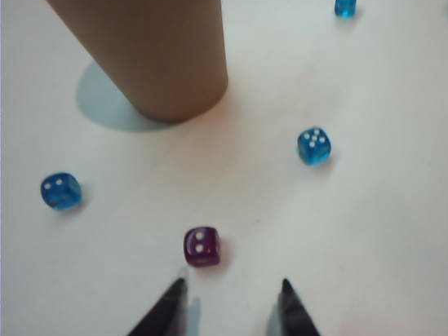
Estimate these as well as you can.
[request] A tool is carried from the blue die @ [60, 189] straight over to the purple die @ [201, 240]. Does it head left or right in the picture?
[reply] right
[request] If someone named the wrong side of the blue die @ [60, 189] for the purple die @ [201, 240] from the camera's view, which side would the error say: left or right?
[reply] left
